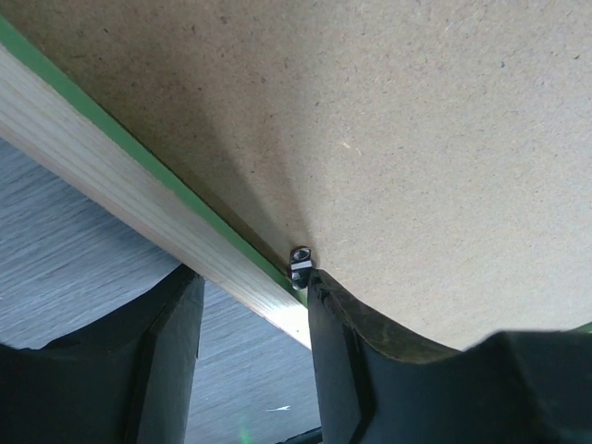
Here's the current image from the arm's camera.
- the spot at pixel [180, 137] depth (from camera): 10 centimeters.
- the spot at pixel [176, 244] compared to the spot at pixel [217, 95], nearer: The spot at pixel [217, 95].
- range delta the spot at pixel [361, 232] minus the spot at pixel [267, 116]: 5 centimeters.
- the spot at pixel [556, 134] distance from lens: 13 centimeters.
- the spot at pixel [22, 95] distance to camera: 7 centimeters.
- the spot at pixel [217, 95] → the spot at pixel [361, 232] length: 8 centimeters.
